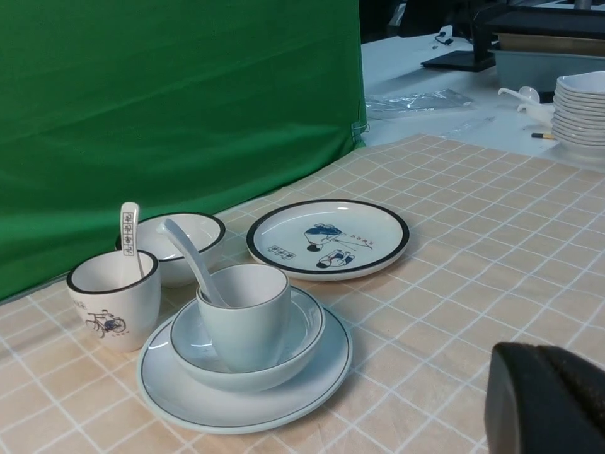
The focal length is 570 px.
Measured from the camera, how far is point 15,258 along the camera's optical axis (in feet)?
2.024

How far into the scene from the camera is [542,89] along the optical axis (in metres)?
1.234

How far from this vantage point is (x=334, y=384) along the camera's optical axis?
1.448 ft

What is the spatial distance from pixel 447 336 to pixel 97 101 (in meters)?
0.450

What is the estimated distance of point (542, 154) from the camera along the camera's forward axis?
0.922 meters

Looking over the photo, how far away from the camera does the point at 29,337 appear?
1.807ft

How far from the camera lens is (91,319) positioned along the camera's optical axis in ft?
1.596

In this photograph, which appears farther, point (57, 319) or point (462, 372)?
point (57, 319)

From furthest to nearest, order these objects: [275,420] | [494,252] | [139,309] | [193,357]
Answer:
1. [494,252]
2. [139,309]
3. [193,357]
4. [275,420]

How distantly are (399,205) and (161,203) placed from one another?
31.5cm

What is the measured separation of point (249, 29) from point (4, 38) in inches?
11.78

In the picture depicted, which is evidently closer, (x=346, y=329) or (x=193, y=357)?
(x=193, y=357)

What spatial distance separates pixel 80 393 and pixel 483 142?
77.2cm

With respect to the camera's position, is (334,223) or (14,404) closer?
(14,404)

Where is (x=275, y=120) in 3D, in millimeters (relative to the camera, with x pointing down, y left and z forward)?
(-155, 39, 827)

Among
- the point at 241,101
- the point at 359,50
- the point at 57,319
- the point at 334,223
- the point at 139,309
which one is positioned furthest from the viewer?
the point at 359,50

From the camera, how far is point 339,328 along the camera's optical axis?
1.660ft

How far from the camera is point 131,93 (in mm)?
667

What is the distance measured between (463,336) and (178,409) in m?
0.258

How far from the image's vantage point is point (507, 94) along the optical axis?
1255mm

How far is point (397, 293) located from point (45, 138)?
406 millimetres

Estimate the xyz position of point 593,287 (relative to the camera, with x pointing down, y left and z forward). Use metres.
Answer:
(0.062, -0.297, 0.573)

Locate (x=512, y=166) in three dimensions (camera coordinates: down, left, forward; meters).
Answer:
(-0.095, -0.326, 0.881)
